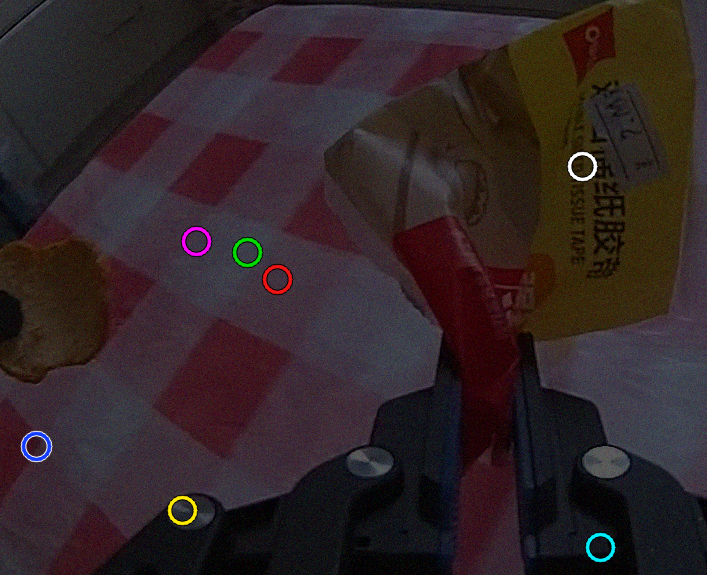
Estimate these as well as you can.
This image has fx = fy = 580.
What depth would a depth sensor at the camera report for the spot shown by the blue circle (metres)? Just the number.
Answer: 0.267
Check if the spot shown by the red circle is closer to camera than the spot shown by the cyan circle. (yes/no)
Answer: no
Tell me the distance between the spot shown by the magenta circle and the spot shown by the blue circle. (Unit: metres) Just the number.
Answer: 0.148
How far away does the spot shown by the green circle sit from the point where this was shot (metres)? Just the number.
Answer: 0.297
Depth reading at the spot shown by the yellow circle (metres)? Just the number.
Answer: 0.072
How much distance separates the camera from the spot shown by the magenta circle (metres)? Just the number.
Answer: 0.318
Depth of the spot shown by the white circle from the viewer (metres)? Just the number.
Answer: 0.094
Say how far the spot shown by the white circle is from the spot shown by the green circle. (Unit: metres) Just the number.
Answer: 0.224
